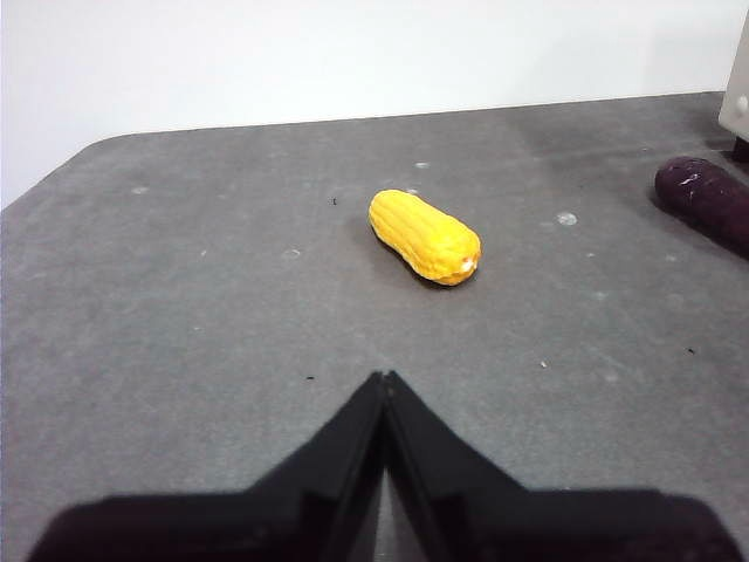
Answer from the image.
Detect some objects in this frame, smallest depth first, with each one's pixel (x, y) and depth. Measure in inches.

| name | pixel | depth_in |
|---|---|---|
| yellow corn cob | [437, 245] | 14.1 |
| dark purple eggplant | [701, 191] | 16.1 |

